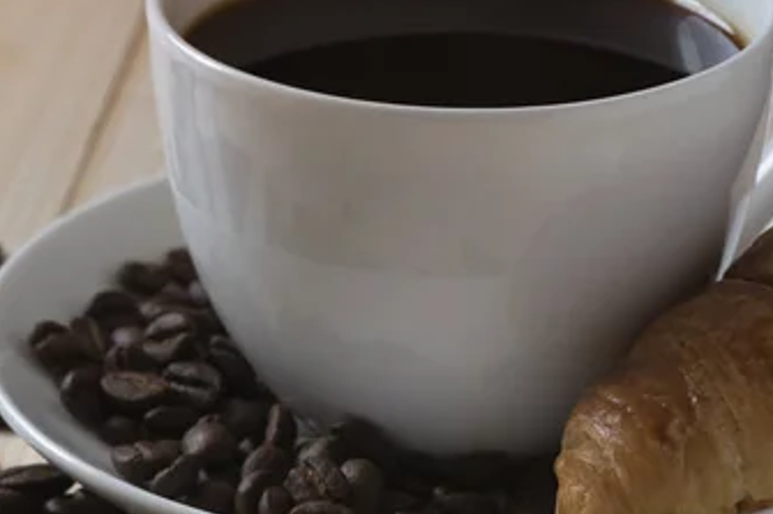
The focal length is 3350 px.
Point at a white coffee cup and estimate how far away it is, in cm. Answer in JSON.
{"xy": [485, 197], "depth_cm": 48.6}
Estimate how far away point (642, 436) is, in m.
0.47
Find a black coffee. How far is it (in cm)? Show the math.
Pixel: (464, 35)
Opposite edges: (188, 31), (737, 40)
Size in pixels = √((737 − 188)² + (40 − 31)²) = 549 px
Physical size ≈ 8.7 cm
Distance from the camera = focal length × physical size ÷ size in pixels = 3350 × 8.7 ÷ 549 = 53.1 cm
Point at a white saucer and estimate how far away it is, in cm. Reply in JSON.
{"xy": [84, 457], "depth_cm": 52.0}
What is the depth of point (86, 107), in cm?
67.1
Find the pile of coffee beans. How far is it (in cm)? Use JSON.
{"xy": [257, 439], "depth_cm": 52.6}
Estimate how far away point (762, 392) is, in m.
0.48
